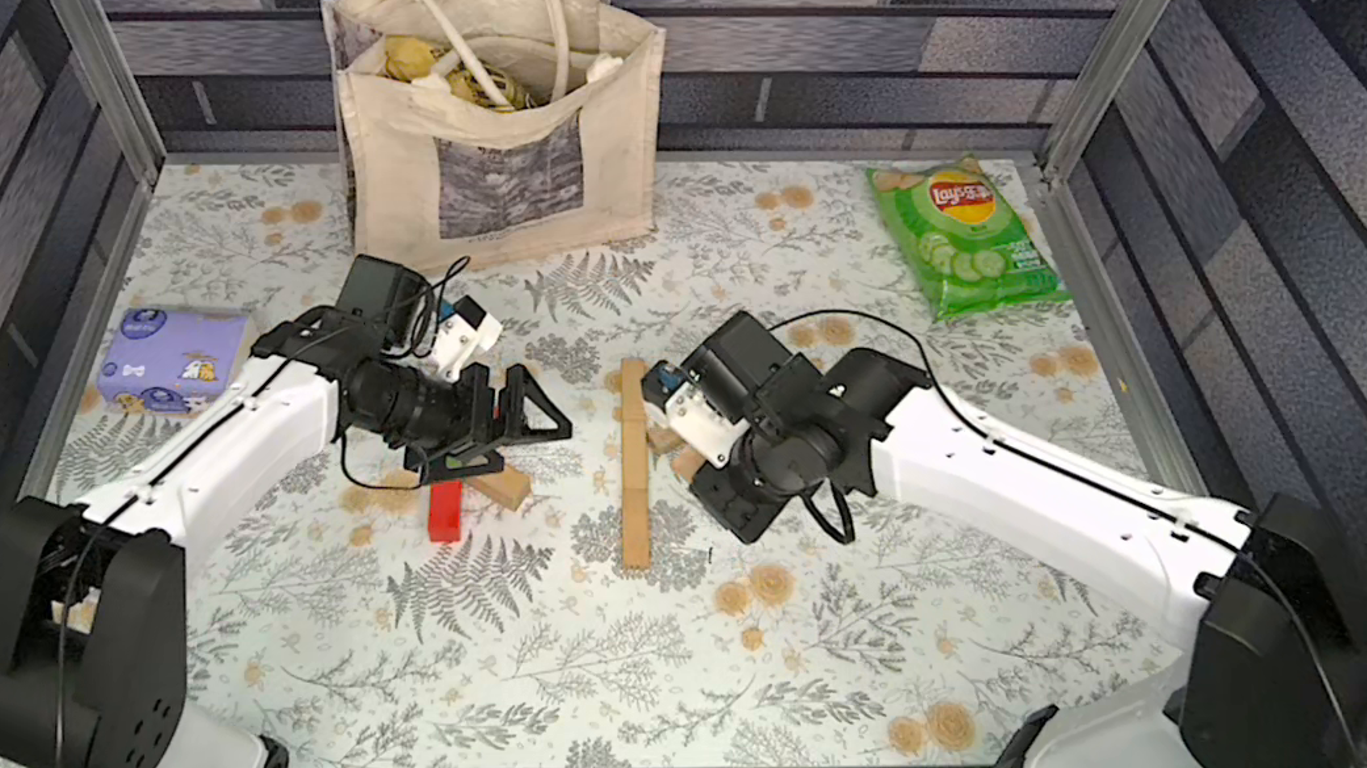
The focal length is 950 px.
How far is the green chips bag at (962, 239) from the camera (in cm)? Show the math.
Actual size ≈ 14.9 cm
Opposite edges: (909, 272), (1014, 206)
Size in pixels = √((1014 - 909)² + (272 - 206)²) = 124 px
Depth = focal length · actual size / size in pixels = 950 · 14.9 / 124 = 114.2 cm
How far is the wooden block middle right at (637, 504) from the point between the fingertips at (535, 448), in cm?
16.2
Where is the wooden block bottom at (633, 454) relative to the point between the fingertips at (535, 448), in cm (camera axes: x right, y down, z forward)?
9.7, 3.5, 13.2
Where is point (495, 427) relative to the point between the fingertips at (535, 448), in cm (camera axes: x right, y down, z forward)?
-2.9, -3.5, -8.8
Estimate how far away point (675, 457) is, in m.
0.970
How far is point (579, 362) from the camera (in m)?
1.043
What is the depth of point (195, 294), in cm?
110.0
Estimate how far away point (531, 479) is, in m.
0.951
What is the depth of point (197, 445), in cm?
53.2
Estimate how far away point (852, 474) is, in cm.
59.2
